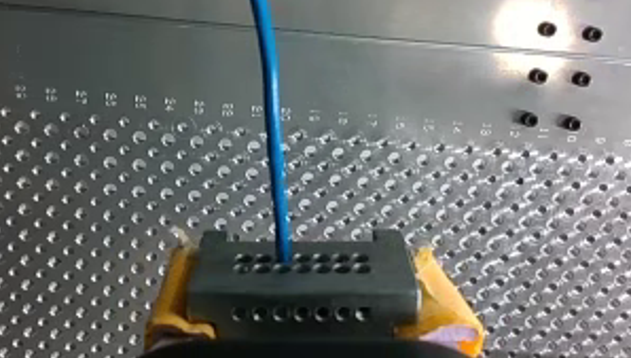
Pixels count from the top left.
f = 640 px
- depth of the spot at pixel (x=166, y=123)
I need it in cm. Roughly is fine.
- 44 centimeters
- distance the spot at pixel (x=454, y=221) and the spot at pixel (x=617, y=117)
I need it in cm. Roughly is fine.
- 13 centimeters
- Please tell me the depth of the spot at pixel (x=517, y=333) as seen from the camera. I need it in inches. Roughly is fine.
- 20 inches
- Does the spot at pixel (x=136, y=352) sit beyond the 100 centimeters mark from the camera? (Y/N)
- N
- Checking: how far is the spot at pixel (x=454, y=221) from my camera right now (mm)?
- 470 millimeters
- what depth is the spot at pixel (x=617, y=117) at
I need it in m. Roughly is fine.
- 0.45 meters
